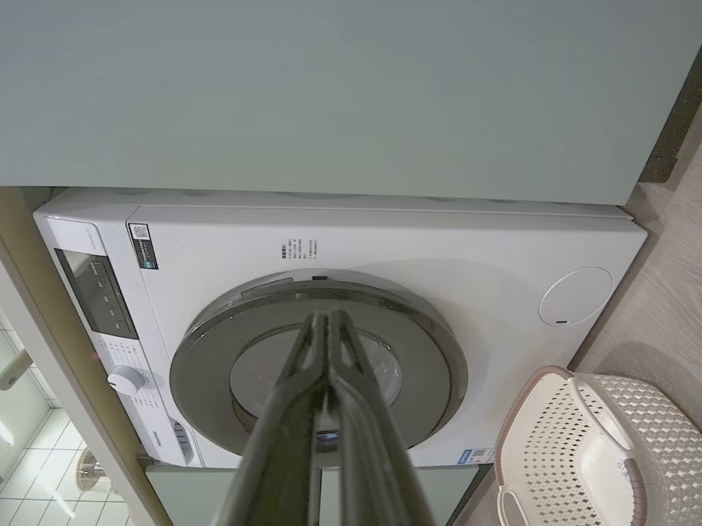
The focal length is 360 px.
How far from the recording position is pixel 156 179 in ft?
1.323

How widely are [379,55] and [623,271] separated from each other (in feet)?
1.552

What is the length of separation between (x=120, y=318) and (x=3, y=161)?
259 mm

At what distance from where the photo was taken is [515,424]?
24.64 inches

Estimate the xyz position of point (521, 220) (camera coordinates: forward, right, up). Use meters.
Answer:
(0.491, 0.225, 0.056)

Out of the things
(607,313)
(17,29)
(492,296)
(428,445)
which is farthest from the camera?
(428,445)

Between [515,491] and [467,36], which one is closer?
[467,36]

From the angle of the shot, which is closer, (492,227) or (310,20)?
(310,20)

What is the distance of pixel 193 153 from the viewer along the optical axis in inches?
15.30

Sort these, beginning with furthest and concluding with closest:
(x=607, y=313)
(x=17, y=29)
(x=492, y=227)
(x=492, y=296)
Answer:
(x=607, y=313), (x=492, y=296), (x=492, y=227), (x=17, y=29)

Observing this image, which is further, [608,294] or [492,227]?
[608,294]

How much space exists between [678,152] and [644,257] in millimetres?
150

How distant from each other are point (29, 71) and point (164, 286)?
287mm

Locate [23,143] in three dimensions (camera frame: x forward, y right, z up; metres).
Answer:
(0.367, -0.370, 0.136)

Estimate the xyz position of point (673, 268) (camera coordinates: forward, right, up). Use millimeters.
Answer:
(502, 437, -8)

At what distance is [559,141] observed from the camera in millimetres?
428

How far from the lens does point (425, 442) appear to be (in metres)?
0.751

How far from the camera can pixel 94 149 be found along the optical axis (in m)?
0.379

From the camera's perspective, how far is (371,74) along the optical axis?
0.367 meters

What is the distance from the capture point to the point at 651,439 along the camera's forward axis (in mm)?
418

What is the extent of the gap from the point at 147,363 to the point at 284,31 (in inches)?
21.33

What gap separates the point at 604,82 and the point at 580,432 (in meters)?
0.543

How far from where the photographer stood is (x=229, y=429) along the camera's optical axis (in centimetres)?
63.9
